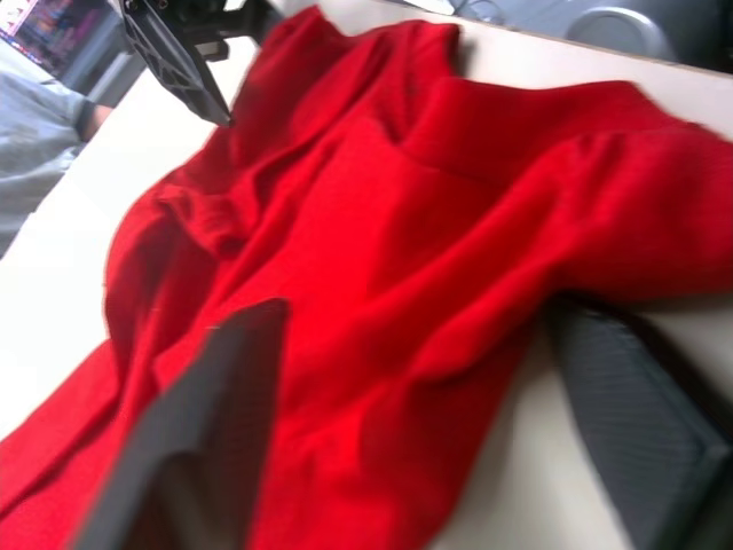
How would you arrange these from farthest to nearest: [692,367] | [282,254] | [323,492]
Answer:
[282,254], [323,492], [692,367]

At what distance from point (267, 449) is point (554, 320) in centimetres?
5.8

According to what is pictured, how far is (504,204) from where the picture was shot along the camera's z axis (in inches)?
3.87

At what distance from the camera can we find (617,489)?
2.80 inches

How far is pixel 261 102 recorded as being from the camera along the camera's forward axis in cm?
22.2

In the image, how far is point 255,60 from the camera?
22.5cm

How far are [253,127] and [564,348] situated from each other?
0.19 m

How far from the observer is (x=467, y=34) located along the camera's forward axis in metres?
0.17

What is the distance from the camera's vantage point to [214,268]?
20.1 cm

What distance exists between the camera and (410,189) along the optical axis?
0.383 ft

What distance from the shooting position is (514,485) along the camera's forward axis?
92 millimetres

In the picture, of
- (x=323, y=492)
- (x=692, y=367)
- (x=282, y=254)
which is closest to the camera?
(x=692, y=367)

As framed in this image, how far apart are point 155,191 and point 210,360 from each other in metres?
0.18

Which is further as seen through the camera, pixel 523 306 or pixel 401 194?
pixel 401 194

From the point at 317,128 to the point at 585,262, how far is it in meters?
0.16

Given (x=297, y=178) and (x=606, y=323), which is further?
(x=297, y=178)

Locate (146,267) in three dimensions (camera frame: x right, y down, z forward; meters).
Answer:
(-0.100, -0.003, 0.205)

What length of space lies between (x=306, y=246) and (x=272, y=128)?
0.287ft

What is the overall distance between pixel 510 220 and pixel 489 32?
0.363 ft

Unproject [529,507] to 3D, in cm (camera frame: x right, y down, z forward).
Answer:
(3.3, 4.6, 8.9)

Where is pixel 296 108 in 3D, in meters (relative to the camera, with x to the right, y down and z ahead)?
(-0.035, -0.082, 0.222)

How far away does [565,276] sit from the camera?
0.08 metres

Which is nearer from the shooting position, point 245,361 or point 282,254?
point 245,361
